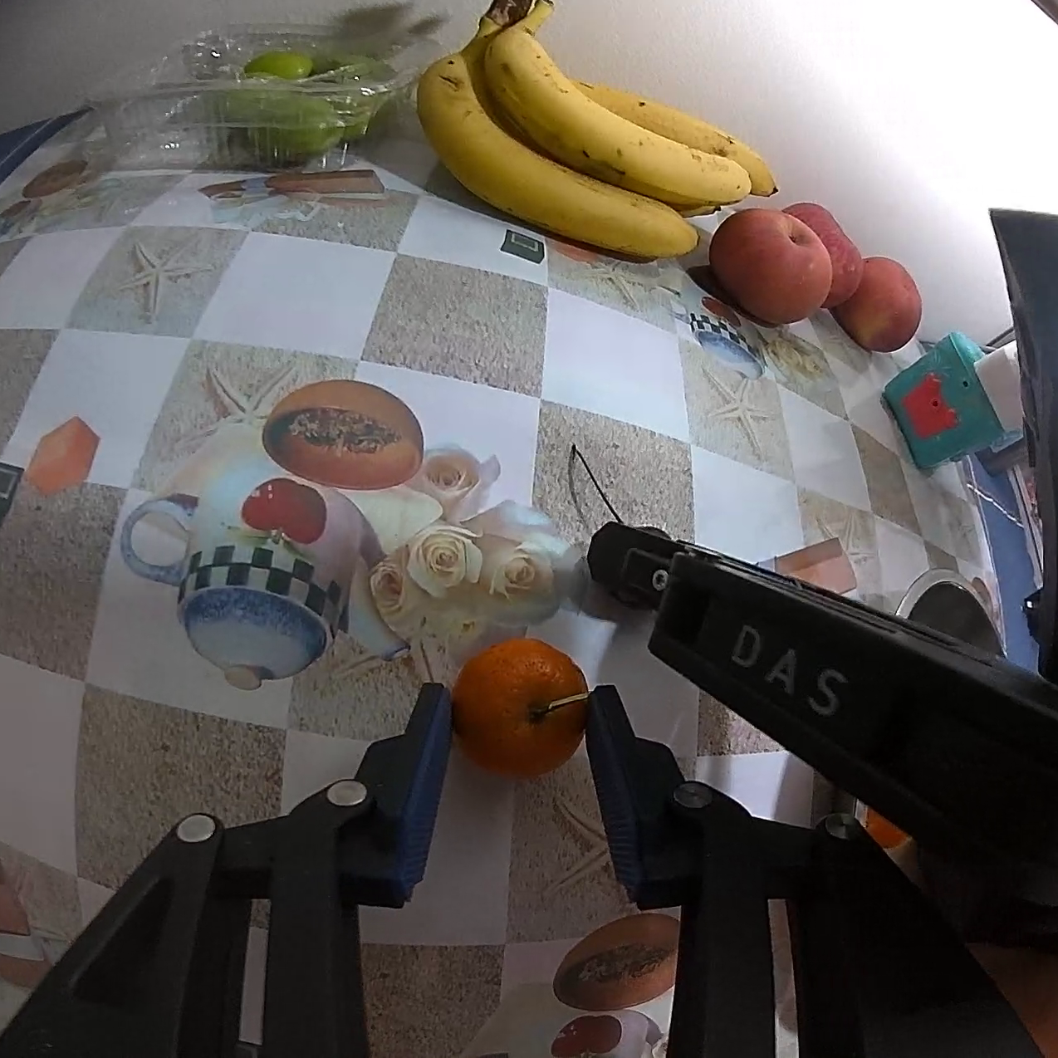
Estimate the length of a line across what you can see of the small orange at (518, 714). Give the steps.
True span: about 3.5 cm
Edges: (515, 777), (523, 638)
Span in pixels = sqrt((523 - 515)^2 + (777 - 638)^2) = 139 px
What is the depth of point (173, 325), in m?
0.145
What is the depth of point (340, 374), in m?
0.160
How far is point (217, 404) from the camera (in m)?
0.144
